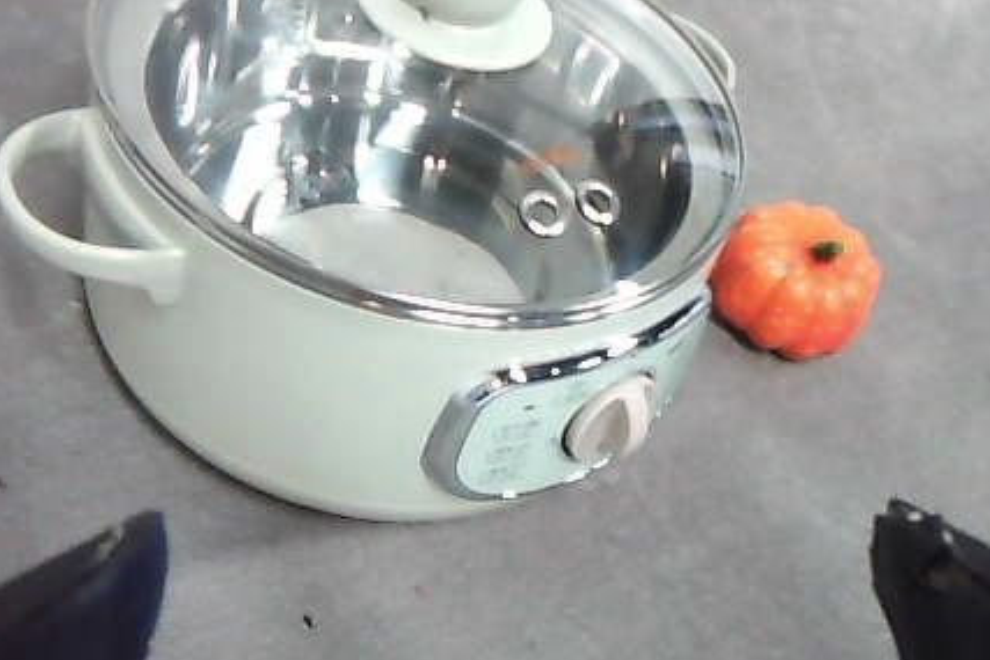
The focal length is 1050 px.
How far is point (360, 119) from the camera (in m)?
0.487
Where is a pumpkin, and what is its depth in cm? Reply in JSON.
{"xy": [794, 279], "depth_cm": 50.6}
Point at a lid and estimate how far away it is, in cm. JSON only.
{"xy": [495, 165], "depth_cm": 49.9}
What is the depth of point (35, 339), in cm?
42.9
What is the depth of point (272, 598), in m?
0.386
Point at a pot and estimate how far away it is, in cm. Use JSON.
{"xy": [406, 165], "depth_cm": 51.0}
